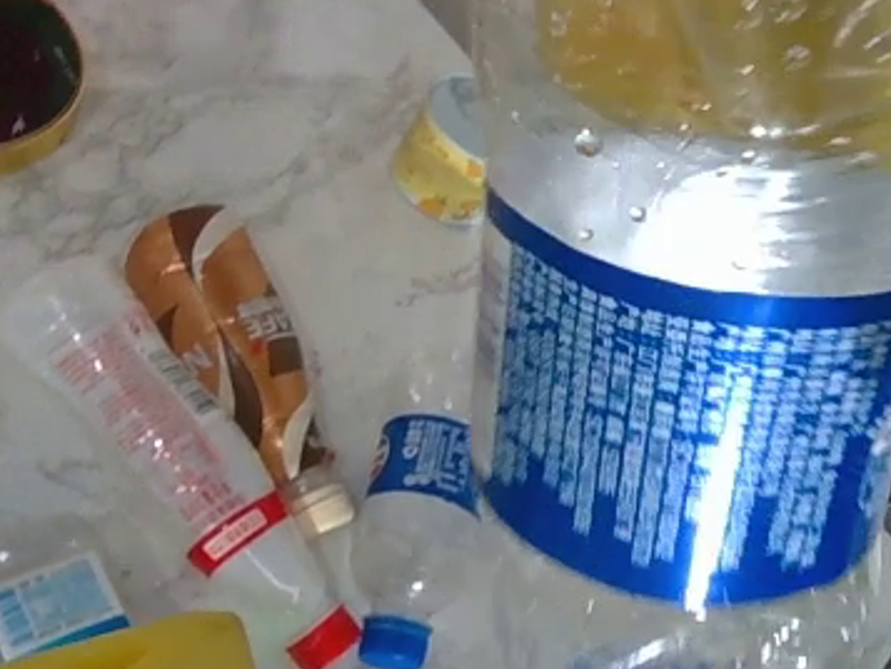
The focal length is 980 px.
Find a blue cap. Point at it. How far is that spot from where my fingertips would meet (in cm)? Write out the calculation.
Where the fingertips would meet: pixel (597, 667), depth ≈ 9.5 cm
Blue cap: pixel (395, 642), depth ≈ 43.1 cm
Ahead = object depth - fingertip depth = 43.1 - 9.5 = 33.6 cm
Right of the fingertips ≈ -8.6 cm
Down from the fingertips ≈ 9.4 cm
Total distance = √(ahead² + right² + down²) = √(33.6² + (-8.6)² + 9.4²) = 35.9 cm
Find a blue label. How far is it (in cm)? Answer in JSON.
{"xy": [687, 443], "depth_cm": 11.0}
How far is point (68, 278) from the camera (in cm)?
40.7
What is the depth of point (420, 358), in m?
0.558
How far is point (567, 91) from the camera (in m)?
0.104
